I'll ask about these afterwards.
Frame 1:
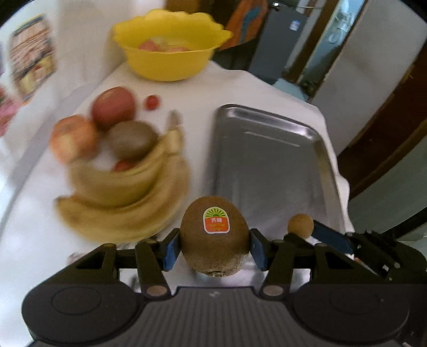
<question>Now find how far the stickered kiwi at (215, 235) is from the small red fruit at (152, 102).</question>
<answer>0.241 m.</answer>
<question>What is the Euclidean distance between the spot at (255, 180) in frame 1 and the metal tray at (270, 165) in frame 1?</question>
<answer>0.039 m.</answer>
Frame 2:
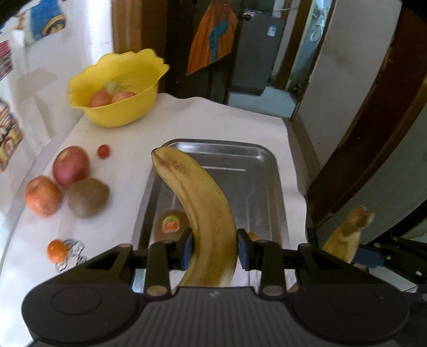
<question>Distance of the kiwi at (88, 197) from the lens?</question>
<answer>0.228 m.</answer>
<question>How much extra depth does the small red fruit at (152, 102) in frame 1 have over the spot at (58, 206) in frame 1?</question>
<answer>0.140 m.</answer>
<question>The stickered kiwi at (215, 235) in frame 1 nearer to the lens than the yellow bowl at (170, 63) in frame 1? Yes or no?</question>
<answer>Yes.</answer>
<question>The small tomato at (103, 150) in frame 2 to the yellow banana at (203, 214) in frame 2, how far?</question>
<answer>0.264 m.</answer>
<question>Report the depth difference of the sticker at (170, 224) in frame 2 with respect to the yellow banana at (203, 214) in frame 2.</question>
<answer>0.070 m.</answer>
